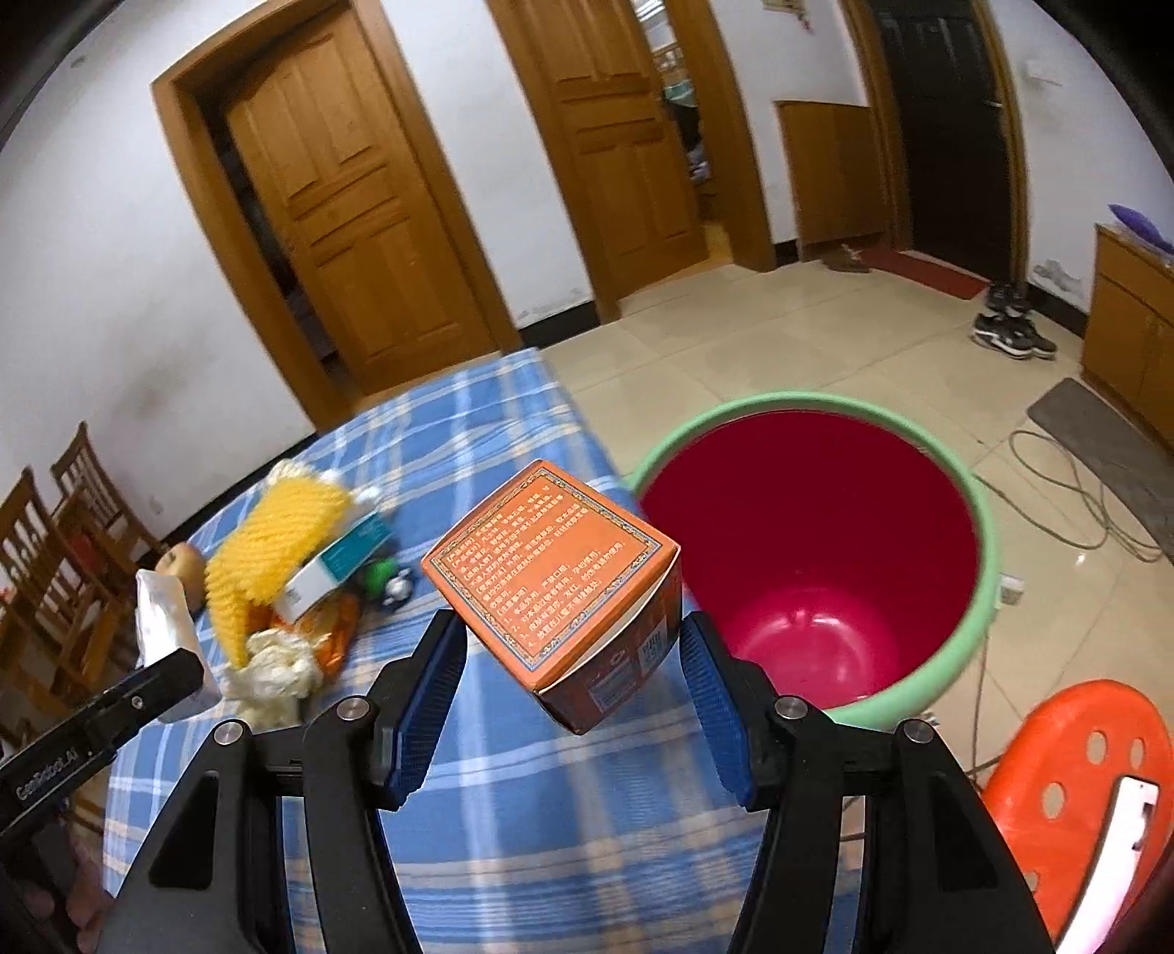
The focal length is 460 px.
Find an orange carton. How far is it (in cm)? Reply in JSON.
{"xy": [569, 588], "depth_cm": 9.3}
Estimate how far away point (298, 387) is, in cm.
162.2
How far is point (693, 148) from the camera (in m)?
2.28
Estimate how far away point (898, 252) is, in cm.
179.7
